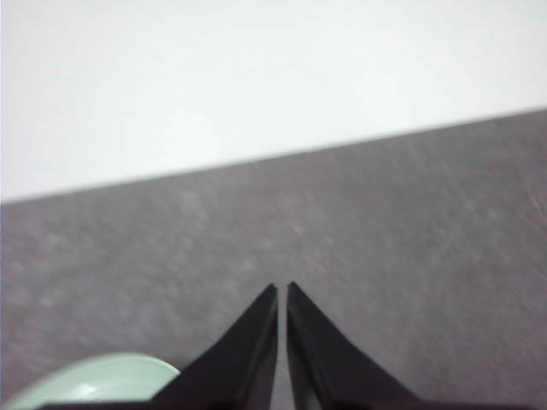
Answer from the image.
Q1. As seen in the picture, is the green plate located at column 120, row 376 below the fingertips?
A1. Yes

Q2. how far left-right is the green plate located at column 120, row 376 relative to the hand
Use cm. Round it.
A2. Left: 14 centimeters

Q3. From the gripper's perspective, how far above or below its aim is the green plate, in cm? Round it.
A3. Down: 18 centimeters

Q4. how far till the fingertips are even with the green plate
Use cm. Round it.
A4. 15 centimeters

